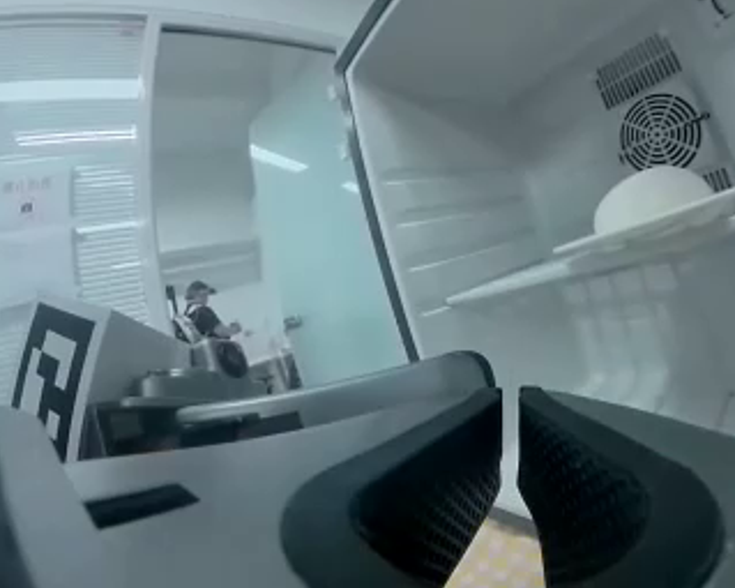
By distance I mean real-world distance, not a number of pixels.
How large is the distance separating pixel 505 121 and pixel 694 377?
37.0cm

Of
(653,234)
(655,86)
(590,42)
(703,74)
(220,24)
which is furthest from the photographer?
(220,24)

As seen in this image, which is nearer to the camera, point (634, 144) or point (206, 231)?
point (634, 144)

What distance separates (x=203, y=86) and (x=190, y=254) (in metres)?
0.742

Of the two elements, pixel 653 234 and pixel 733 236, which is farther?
pixel 733 236

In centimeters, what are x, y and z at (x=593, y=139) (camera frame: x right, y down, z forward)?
(22.5, -15.8, 28.4)

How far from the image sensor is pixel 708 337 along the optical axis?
23.1cm

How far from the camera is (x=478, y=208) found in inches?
13.41

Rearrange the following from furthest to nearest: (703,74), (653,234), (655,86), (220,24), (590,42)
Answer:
(220,24) > (590,42) > (655,86) > (703,74) > (653,234)

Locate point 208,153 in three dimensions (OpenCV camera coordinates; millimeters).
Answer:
(-715, -563, 1496)

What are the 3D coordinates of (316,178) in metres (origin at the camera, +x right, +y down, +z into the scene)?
(-0.257, -0.529, 1.669)

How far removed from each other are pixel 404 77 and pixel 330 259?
137.7 centimetres

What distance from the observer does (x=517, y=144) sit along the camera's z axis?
1.215 ft

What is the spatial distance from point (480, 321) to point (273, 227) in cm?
141.4

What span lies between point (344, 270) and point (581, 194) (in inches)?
55.50

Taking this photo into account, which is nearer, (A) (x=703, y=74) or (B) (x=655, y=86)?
(A) (x=703, y=74)

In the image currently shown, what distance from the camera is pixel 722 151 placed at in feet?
0.565

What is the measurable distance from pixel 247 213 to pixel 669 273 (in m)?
1.570

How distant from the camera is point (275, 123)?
1607 millimetres

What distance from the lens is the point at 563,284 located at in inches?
14.62

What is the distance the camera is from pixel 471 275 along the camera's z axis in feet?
1.067

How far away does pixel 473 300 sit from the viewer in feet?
1.055

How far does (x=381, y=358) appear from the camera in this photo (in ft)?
5.626
